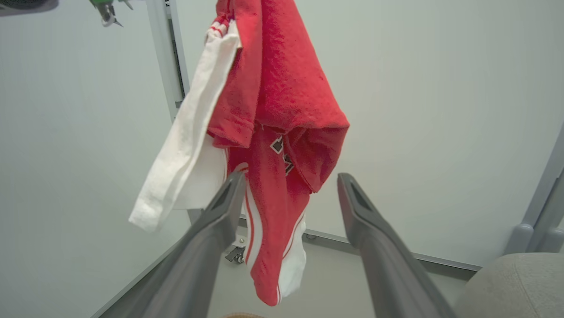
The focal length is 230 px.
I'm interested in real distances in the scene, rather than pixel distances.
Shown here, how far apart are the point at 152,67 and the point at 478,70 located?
30.11 inches

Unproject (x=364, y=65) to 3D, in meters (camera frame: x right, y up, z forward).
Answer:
(0.197, 0.222, 0.551)

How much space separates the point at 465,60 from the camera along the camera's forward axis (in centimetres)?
47.7

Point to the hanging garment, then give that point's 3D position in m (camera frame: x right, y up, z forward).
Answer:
(273, 85), at (-0.005, 0.042, 0.133)

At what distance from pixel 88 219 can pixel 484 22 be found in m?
0.93

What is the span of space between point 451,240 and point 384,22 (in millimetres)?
592

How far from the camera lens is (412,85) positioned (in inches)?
20.93

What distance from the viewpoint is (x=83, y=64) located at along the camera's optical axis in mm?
454

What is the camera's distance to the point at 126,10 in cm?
51.2

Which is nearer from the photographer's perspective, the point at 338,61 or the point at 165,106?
the point at 338,61

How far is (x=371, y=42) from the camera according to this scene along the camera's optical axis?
52.6 centimetres

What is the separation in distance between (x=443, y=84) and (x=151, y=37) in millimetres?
709

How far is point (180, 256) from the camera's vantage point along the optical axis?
0.222 feet

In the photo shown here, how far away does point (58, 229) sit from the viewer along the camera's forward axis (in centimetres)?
45.0

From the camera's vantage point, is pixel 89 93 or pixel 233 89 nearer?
pixel 233 89

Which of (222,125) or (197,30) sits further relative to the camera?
(197,30)

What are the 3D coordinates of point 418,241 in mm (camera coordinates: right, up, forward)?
(396, -240, 662)

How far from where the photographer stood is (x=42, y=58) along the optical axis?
1.293ft
